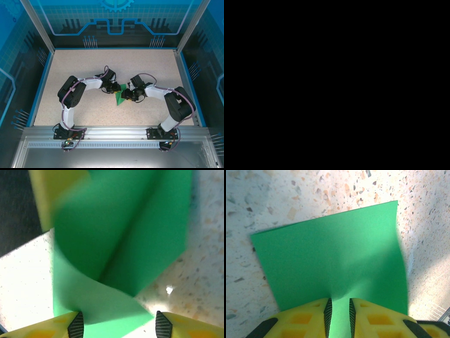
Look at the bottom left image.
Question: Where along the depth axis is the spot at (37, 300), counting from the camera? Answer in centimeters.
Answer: 20.8 centimeters

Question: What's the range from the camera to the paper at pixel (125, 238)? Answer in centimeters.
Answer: 9.8 centimeters

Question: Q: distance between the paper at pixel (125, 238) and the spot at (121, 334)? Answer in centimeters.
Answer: 7.2 centimeters

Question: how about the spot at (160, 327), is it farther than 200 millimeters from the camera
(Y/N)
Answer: N

